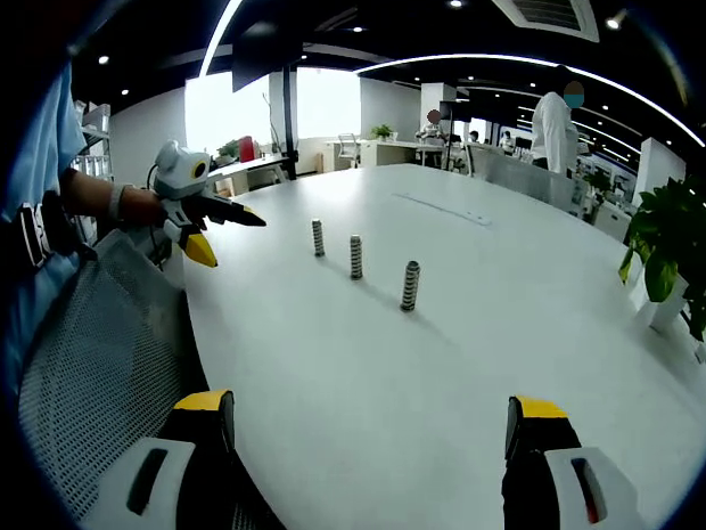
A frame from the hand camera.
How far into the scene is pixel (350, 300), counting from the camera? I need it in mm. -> ~284 millimetres
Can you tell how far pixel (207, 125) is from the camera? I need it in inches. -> ~122.7 inches
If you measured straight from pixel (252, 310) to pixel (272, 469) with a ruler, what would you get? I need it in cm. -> ~18.6 centimetres
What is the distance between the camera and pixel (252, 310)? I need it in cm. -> ~27.1 centimetres
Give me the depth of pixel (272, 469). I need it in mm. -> ~120 millimetres
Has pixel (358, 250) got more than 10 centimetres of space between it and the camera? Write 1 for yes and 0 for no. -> 1
